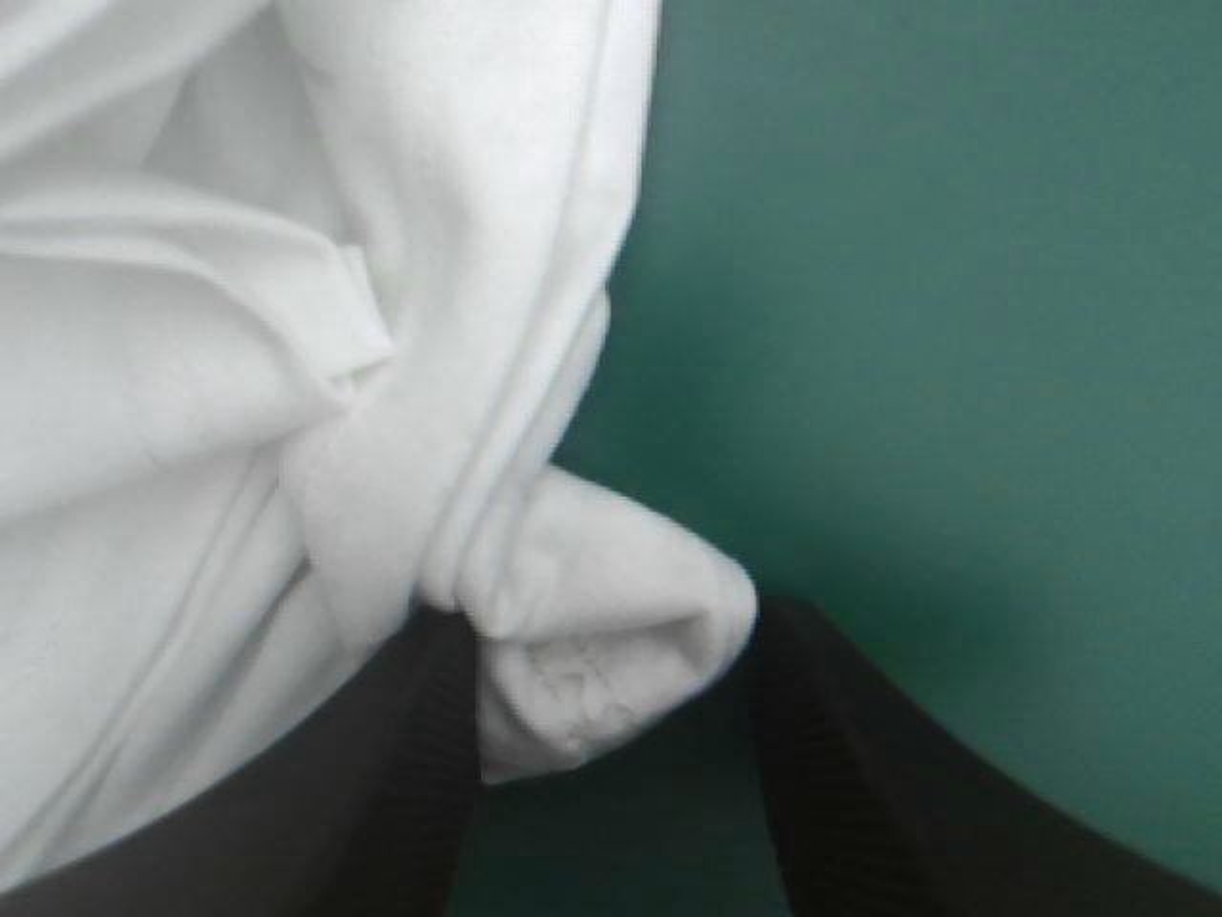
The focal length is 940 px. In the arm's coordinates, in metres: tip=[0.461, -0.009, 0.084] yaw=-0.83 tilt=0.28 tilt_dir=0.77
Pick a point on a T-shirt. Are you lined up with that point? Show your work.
T-shirt: at (611, 633)
Spot straight below the gripper: (619, 662)
Offset right in the picture ≈ -0.002 m
Offset up in the picture ≈ 0.006 m
Picture right, in the arm's axes = (cos(yaw), sin(yaw)) = (cos(-0.83), sin(-0.83)) = (0.675, -0.738)
Picture up, in the arm's axes = (-sin(yaw), cos(yaw)) = (0.738, 0.675)
Move = offset right × picture right + offset up × picture up = -0.002 × (0.675, -0.738) + 0.006 × (0.738, 0.675) = (0.003, 0.006) m
New position = tip + move = (0.461, -0.009) + (0.003, 0.006) = (0.464, -0.003) m
Distance to move = √(0.003² + 0.006²) = 0.007 m
Lined up (within 0.02 m)? 0.007 < 0.02, so yes
